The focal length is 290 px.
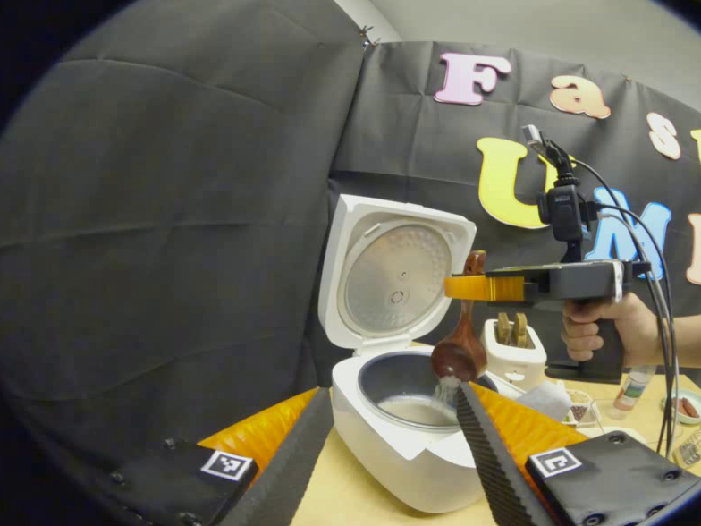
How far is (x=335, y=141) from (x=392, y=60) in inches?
20.93

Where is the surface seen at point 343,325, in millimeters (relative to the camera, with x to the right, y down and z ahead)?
(-12, 105, 418)

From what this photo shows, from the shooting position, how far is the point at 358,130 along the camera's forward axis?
3.253 ft

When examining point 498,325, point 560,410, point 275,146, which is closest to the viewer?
point 560,410

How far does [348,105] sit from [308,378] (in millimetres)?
1250

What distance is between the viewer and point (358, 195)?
99.4cm

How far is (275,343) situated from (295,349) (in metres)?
0.11

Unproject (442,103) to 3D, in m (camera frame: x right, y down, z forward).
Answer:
(0.318, -0.689, 0.878)

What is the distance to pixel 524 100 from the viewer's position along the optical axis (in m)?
0.75

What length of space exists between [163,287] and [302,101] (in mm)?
760

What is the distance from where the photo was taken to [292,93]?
76.3 cm

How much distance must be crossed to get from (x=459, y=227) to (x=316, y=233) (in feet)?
2.10

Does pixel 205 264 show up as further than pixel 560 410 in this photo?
Yes

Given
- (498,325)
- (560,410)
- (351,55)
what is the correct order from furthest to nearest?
(351,55) > (498,325) > (560,410)

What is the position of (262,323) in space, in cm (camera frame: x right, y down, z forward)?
(-28.3, 21.3, 85.7)

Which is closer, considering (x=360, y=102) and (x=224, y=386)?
(x=224, y=386)

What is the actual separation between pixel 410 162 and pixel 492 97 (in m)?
0.45

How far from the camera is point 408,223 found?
0.39 metres

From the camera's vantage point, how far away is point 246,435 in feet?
0.29

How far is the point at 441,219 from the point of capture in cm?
40.0

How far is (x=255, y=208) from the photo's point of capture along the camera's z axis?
2.551 feet

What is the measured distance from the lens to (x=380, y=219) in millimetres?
366

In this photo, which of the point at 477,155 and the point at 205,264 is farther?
the point at 477,155
